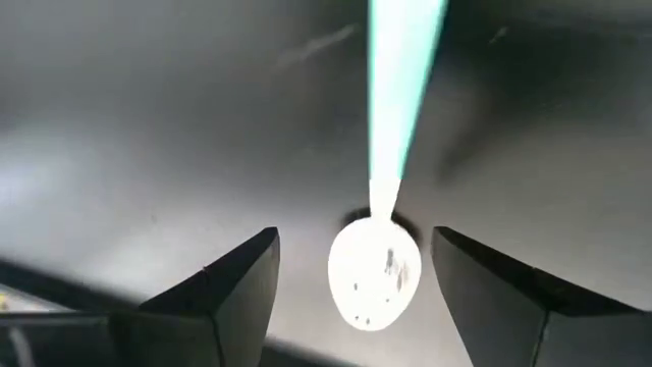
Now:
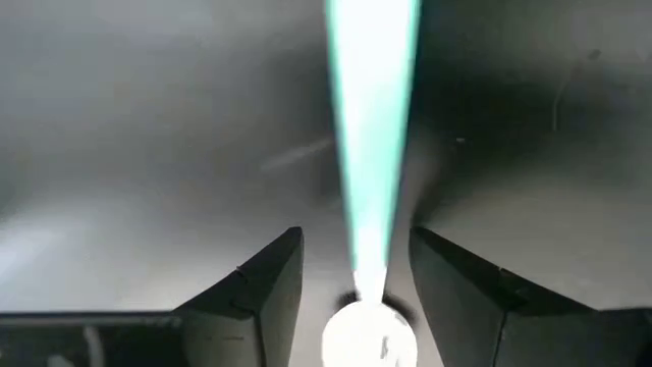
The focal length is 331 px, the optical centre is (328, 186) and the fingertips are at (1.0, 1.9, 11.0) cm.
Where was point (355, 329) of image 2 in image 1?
[360, 247]
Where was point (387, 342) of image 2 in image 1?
[392, 256]
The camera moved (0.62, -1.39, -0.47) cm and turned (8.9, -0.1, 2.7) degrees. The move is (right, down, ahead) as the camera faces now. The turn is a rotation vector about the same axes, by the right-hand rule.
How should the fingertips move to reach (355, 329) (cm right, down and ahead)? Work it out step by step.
In image 1: (360, 247)
Lens distortion: small
Without the rotation = (360, 247) rotated by (-8.9, 0.1, -2.7) degrees = (366, 300)
Disparity in y = 300 - 329 = -29 px
Pixels from centre = 300 - 186 = 114 px
Depth = (focal length * move down - pixels from centre * move ahead) / disparity = (331 * (-1.39) - 114 * (-0.47)) / (-29) = (-460.09 - (-53.58)) / (-29) = -406.51 / (-29) = 14.0 cm
Right of the camera = (x - centre x) * depth / focal length = (355 - 328) * 14.0 / 331 = 1.1 cm
Down from the camera = (y - centre y) * depth / focal length = (329 - 186) * 14.0 / 331 = 6.0 cm
Offset = (right, down, depth) - fingertips = (1.1, 6.0, 14.0) - (1.0, 1.9, 11.0) = (0.1, 4.1, 3.0) cm
Between the fingers? no
